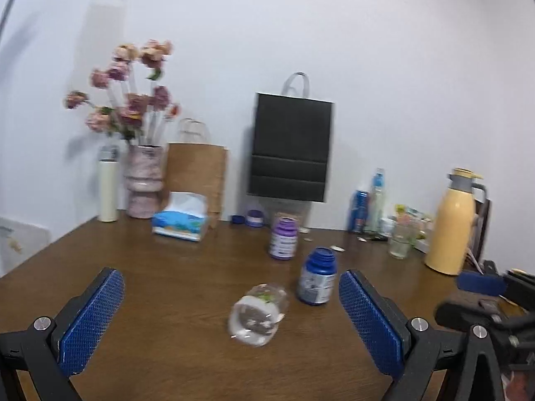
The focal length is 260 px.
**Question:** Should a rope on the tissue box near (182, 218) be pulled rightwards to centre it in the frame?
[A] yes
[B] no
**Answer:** [A] yes

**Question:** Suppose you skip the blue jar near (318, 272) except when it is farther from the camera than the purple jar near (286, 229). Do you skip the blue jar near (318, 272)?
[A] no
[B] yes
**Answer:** [B] yes

